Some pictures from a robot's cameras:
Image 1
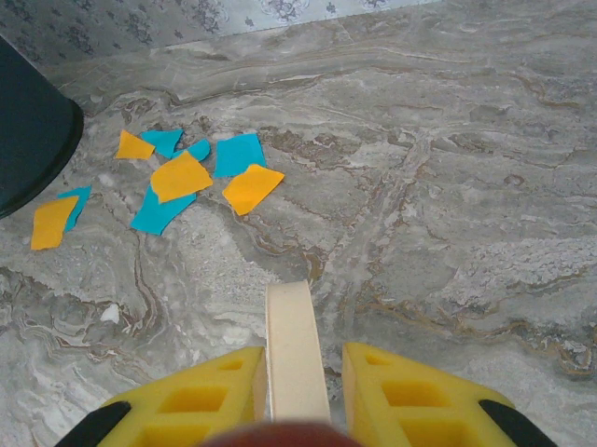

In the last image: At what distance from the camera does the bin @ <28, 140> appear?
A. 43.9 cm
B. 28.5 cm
A

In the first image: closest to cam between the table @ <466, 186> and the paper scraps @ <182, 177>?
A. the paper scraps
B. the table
B

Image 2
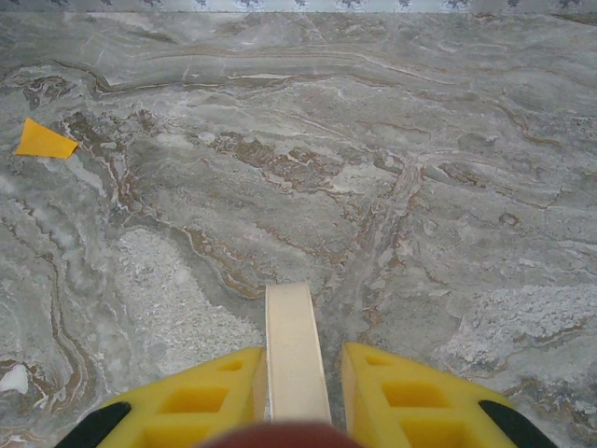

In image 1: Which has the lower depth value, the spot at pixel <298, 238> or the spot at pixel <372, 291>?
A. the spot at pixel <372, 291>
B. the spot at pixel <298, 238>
A

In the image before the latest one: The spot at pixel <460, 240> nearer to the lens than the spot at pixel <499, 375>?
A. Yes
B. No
B

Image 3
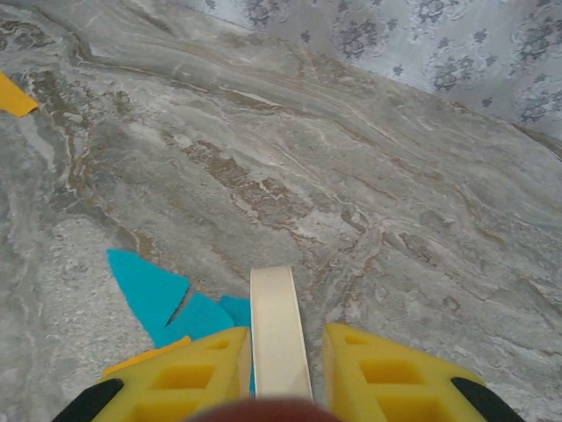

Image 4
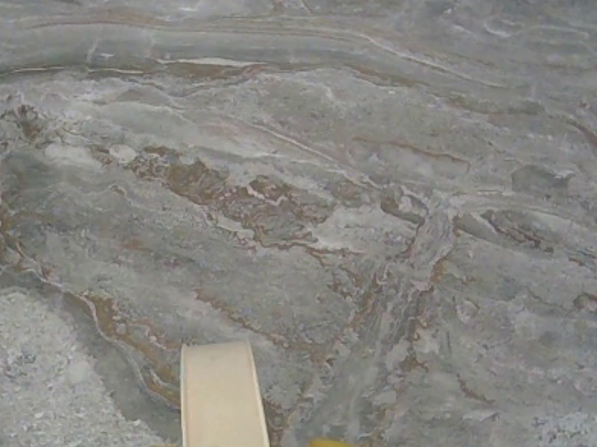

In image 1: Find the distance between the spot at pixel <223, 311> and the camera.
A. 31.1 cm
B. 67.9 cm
A

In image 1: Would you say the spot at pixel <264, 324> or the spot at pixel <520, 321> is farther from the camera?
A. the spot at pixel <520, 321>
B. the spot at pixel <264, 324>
B

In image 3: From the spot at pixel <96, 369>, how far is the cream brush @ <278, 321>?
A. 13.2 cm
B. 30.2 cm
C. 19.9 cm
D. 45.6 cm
A

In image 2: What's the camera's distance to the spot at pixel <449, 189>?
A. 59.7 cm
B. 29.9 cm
B

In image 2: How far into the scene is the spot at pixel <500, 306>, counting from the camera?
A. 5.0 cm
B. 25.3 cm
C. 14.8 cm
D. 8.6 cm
B

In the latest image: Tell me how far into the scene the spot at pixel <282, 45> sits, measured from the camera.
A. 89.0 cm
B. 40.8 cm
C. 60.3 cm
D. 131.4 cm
B

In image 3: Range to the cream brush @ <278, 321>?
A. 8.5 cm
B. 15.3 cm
B

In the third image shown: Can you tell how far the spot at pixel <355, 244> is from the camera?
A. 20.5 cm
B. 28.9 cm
B

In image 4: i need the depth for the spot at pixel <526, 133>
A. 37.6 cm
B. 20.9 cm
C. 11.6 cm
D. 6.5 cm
A

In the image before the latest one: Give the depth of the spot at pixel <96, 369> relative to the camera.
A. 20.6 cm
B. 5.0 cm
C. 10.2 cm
A

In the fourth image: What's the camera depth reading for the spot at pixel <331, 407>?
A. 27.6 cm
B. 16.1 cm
A

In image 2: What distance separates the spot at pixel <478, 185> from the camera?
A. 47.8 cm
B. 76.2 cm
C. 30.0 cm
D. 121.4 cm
C

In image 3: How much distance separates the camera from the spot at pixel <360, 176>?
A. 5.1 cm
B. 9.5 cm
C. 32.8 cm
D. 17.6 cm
C

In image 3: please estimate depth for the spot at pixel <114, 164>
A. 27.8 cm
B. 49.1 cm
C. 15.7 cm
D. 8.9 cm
A

